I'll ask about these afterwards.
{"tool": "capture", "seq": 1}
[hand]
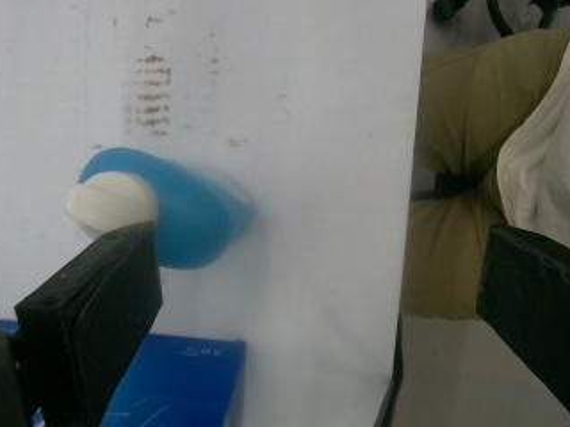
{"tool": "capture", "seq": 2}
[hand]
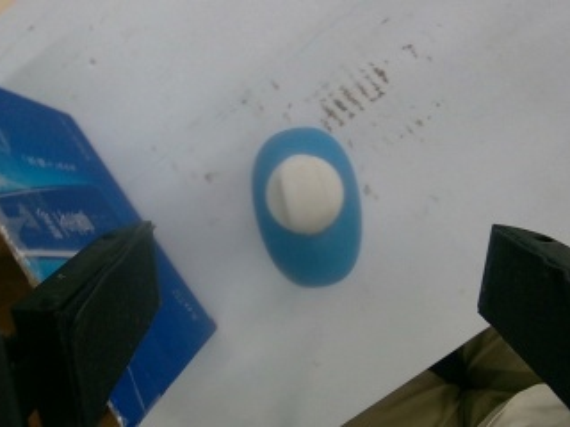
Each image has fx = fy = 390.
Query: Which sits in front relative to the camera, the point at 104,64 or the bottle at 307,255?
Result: The bottle at 307,255
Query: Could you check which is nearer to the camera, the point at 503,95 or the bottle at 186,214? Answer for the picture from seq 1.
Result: The bottle at 186,214
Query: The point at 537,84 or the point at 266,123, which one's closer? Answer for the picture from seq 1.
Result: The point at 266,123
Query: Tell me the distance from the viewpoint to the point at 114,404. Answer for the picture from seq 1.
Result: 24.9cm
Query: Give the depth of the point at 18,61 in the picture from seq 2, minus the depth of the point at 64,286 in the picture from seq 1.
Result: 29.9cm
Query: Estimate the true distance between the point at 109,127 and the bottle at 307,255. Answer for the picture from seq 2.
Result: 27.0cm
